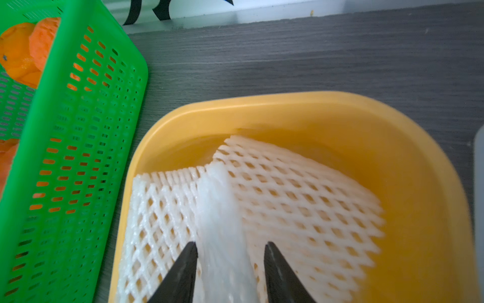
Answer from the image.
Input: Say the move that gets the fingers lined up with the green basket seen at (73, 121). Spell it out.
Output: five inches to the left, then two inches up
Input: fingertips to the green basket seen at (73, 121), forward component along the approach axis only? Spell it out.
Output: two inches
